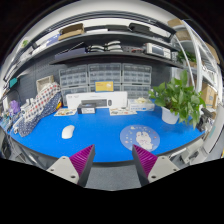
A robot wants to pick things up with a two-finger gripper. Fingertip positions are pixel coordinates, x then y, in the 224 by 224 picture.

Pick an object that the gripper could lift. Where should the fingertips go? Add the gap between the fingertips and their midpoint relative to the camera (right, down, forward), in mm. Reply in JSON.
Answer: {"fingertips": [[61, 135], [75, 129]], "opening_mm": 90, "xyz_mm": [-249, 118, 444]}

